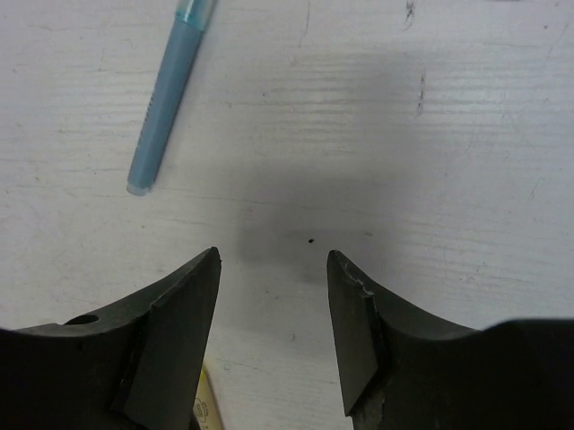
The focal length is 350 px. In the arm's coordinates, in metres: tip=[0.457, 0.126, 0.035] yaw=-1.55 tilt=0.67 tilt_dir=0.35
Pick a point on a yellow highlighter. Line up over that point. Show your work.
Yellow highlighter: pixel (206, 411)
Going straight down, the gripper lands at: (284, 244)
Offset right in the image: about -0.045 m
Offset up in the image: about -0.105 m
Image right, in the arm's axes = (cos(yaw), sin(yaw)) = (cos(-1.55), sin(-1.55)) = (0.021, -1.000)
Image up, in the arm's axes = (-sin(yaw), cos(yaw)) = (1.000, 0.021)
Move = offset right * image right + offset up * image up = -0.045 * (0.021, -1.000) + (-0.105) * (1.000, 0.021) = (-0.106, 0.043) m
Target = tip + move = (0.457, 0.126) + (-0.106, 0.043) = (0.351, 0.169) m
Distance to move = sqrt((-0.106)^2 + 0.043^2) = 0.114 m
Lined up before moving (within 0.02 m)? 0.114 >= 0.02, so no
